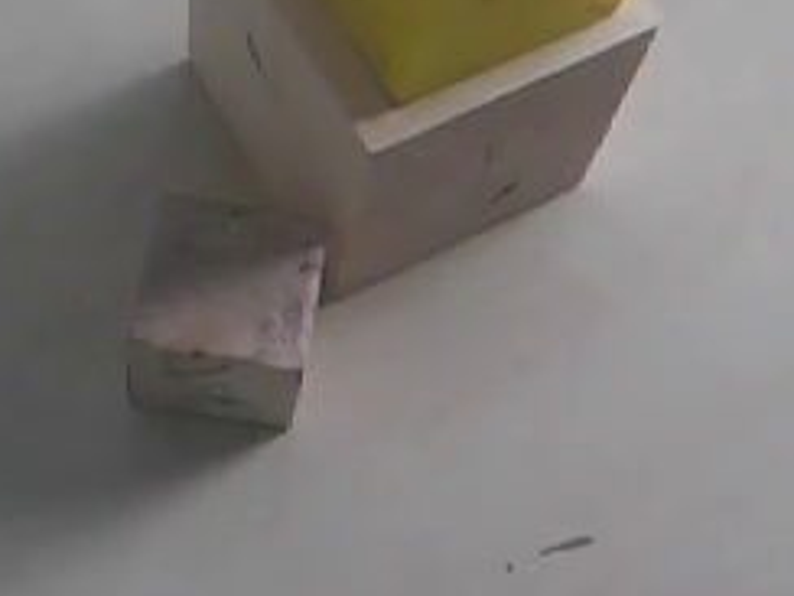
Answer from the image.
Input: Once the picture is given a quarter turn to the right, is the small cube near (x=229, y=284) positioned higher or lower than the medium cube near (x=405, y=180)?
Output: Higher
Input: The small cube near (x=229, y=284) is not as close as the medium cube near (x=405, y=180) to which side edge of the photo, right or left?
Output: Right
